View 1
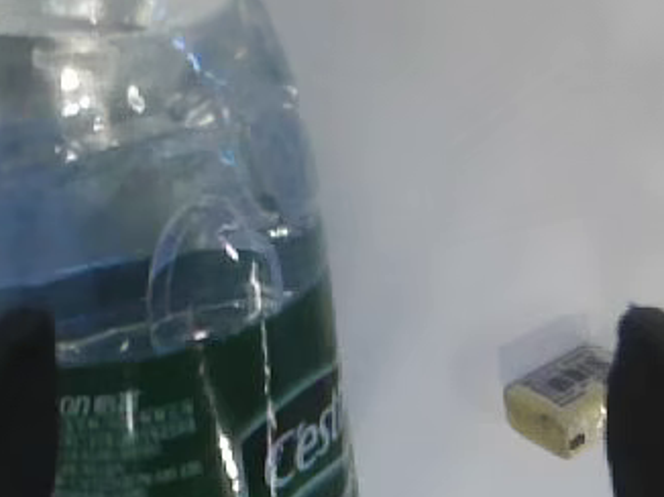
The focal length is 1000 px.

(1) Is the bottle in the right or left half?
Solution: left
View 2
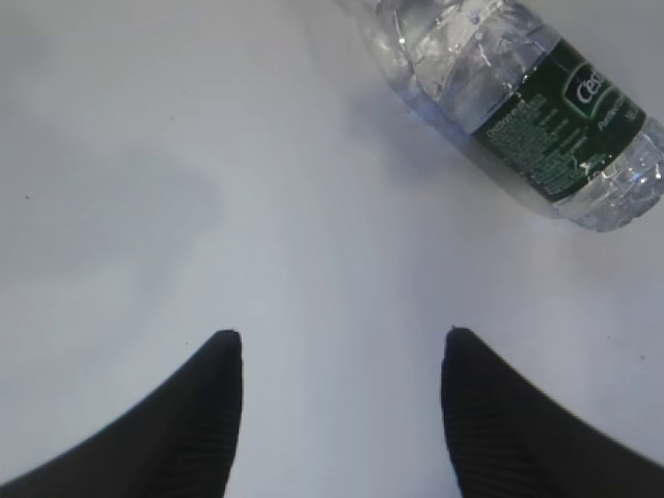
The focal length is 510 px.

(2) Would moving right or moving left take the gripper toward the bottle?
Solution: right
